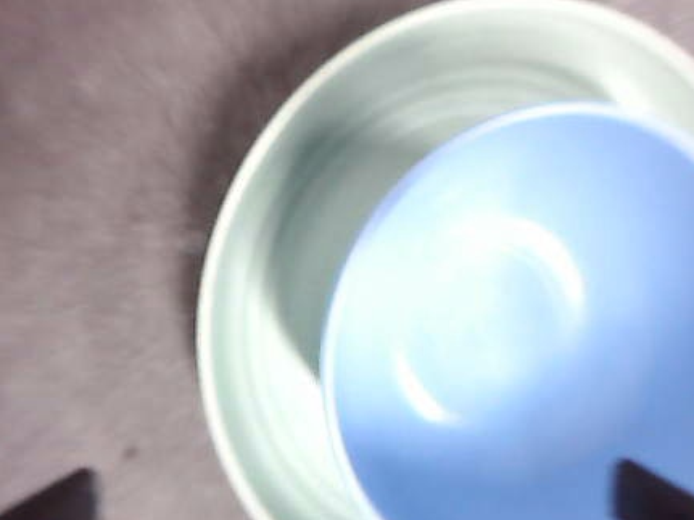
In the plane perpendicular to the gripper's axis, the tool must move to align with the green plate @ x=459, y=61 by 30 mm to the right and 63 mm up.
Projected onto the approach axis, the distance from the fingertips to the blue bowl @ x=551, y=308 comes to 134 mm.
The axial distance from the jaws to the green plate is 135 mm.
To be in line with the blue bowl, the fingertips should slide 66 mm to the right.
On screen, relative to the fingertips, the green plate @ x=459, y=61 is higher.
